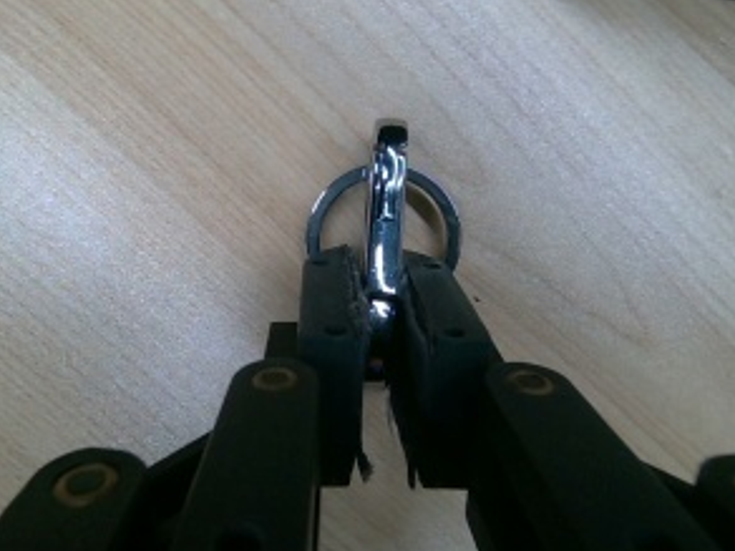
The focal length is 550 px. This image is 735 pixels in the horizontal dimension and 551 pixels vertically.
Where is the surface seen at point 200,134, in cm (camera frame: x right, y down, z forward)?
(-3.3, -2.8, 10.5)

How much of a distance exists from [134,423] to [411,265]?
0.214 feet

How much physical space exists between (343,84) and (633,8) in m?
0.059

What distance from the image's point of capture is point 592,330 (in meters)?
0.116

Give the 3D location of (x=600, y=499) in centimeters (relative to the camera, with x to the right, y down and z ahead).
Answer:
(2.2, 2.1, 5.3)

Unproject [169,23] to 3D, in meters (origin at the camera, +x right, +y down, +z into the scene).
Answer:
(-0.038, -0.049, 0.103)

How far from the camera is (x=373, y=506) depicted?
11.5 centimetres

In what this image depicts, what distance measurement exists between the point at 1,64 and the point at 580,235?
0.119 meters

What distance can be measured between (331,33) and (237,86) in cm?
2.1

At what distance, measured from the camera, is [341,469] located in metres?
0.079

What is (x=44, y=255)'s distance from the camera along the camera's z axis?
0.341ft

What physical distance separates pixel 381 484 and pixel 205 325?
0.162ft

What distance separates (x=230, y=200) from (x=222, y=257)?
12 mm

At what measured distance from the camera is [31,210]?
10.3 cm

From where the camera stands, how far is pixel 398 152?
3.37 inches

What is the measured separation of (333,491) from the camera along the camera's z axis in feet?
0.373

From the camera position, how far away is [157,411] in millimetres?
109

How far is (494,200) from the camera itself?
0.366 feet
